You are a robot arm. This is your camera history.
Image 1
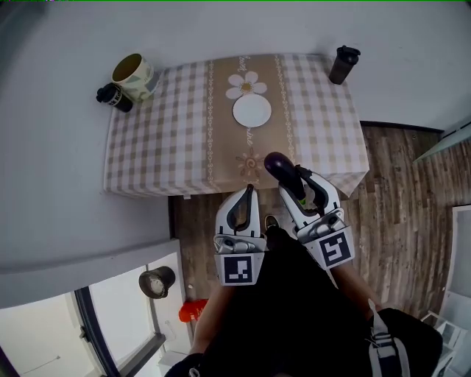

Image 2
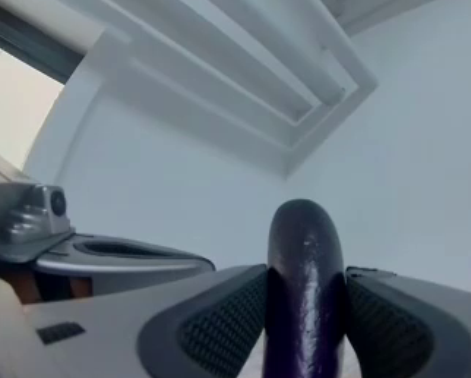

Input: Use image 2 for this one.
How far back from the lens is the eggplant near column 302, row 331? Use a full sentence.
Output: Looking through the camera, the eggplant near column 302, row 331 is about 3.6 in away.
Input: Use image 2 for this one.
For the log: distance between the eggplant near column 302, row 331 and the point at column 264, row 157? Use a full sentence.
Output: The segment joining the eggplant near column 302, row 331 and the point at column 264, row 157 has a length of 38.3 in.
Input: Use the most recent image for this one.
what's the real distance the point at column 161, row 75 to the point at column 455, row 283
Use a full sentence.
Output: In the real scene, the point at column 161, row 75 and the point at column 455, row 283 are separated by 47.7 in, point to point.
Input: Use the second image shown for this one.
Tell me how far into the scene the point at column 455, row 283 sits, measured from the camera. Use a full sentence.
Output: Looking through the camera, the point at column 455, row 283 is about 15.1 in away.
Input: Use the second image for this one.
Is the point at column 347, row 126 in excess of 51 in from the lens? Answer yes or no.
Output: No
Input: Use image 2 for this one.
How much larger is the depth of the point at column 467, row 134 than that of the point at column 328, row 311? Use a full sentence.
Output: The depth of the point at column 467, row 134 exceeds that of the point at column 328, row 311 by 12.1 in.
